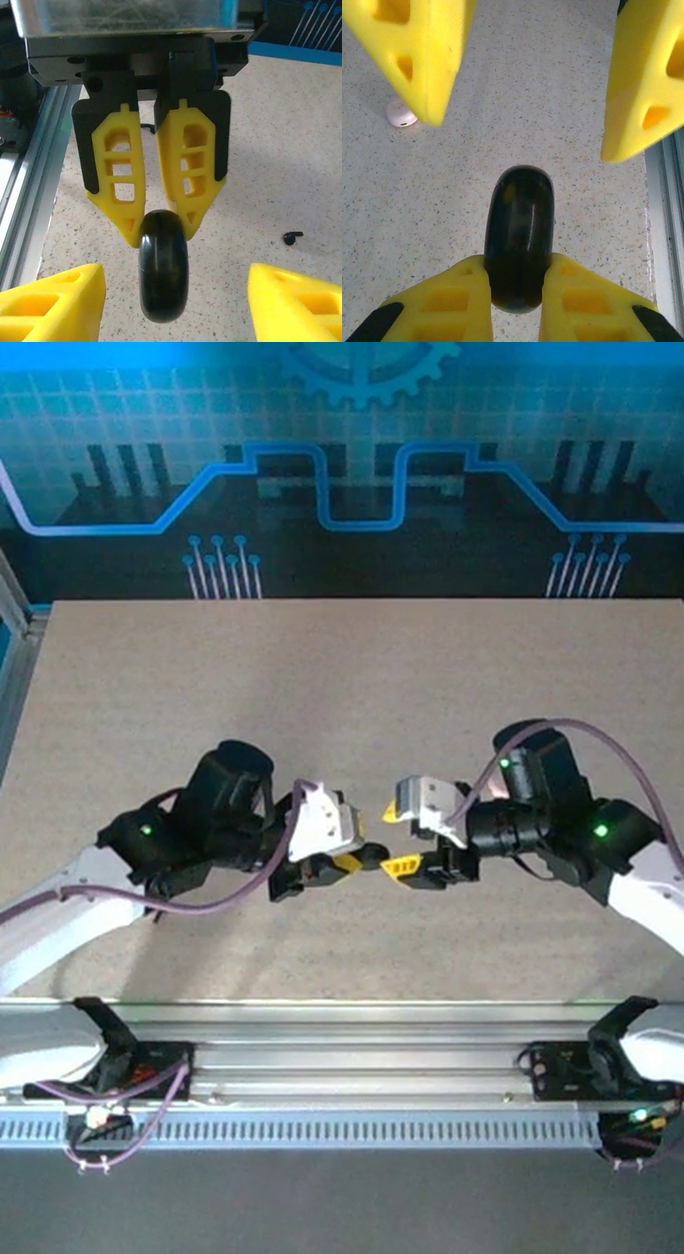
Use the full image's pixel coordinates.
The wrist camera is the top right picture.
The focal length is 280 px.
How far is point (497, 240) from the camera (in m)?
0.078
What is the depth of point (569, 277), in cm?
7.3
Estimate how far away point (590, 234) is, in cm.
28.5
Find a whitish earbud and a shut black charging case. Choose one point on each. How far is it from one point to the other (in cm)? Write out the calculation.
Whitish earbud: at (400, 112), depth ≈ 36.8 cm
Shut black charging case: at (518, 229), depth ≈ 7.7 cm
Difference across the image ≈ 17.7 cm
Depth difference = 36.8 − 7.7 = 29.1 cm
Total distance = √(difference across the image² + depth difference²) = √(17.7² + 29.1²) = 34.1 cm
